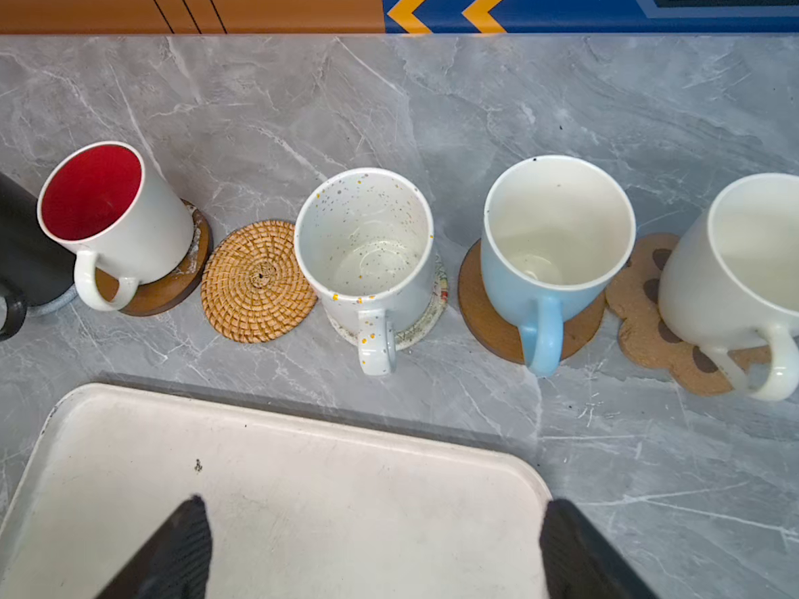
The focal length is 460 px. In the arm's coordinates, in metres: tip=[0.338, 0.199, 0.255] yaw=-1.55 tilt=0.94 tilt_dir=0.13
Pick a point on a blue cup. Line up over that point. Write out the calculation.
Blue cup: pixel (557, 209)
Where the gripper would land: (428, 510)
Gap right in the picture ≈ 0.099 m
Gap up in the picture ≈ 0.169 m
Picture right, in the arm's axes = (cos(yaw), sin(yaw)) = (cos(-1.55), sin(-1.55)) = (0.021, -1.000)
Picture up, in the arm's axes = (-sin(yaw), cos(yaw)) = (1.000, 0.021)
Move = gap right × picture right + gap up × picture up = 0.099 × (0.021, -1.000) + 0.169 × (1.000, 0.021) = (0.171, -0.095) m
Goal = tip + move = (0.338, 0.199) + (0.171, -0.095) = (0.509, 0.104) m
Length of the move = √(0.171² + (-0.095)²) = 0.196 m
Lined up to begin with (within 0.02 m)? 0.196 ≥ 0.02, so no
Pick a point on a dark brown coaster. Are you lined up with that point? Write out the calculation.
Dark brown coaster: pixel (156, 297)
Where the gripper would land: (428, 510)
Gap right in the picture ≈ -0.225 m
Gap up in the picture ≈ 0.154 m
Picture right, in the arm's axes = (cos(yaw), sin(yaw)) = (cos(-1.55), sin(-1.55)) = (0.021, -1.000)
Picture up, in the arm's axes = (-sin(yaw), cos(yaw)) = (1.000, 0.021)
Move = gap right × picture right + gap up × picture up = -0.225 × (0.021, -1.000) + 0.154 × (1.000, 0.021) = (0.149, 0.228) m
Goal = tip + move = (0.338, 0.199) + (0.149, 0.228) = (0.487, 0.427) m
Length of the move = √(0.149² + 0.228²) = 0.272 m
Lined up (within 0.02 m)? 0.272 ≥ 0.02, so no
